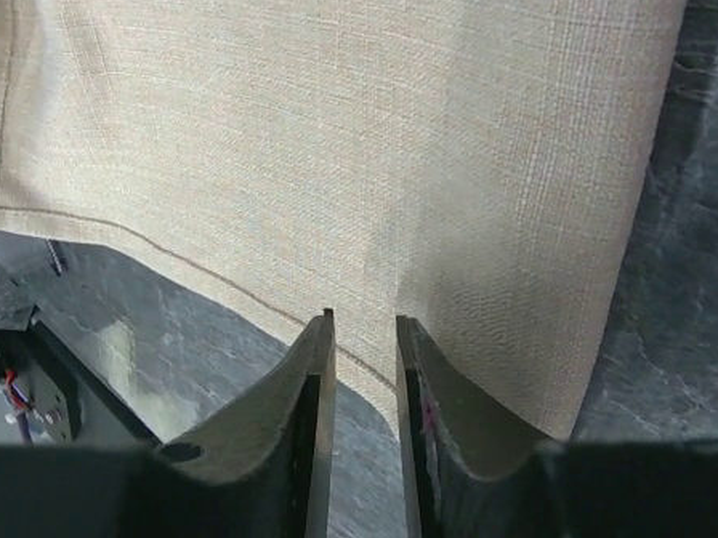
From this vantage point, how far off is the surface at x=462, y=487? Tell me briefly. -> Looks like 68 mm.
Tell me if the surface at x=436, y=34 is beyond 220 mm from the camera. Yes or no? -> No.
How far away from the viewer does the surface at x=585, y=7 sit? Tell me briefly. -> Depth: 103 mm.
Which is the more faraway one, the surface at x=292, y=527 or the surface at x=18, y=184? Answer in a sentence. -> I'd go with the surface at x=18, y=184.
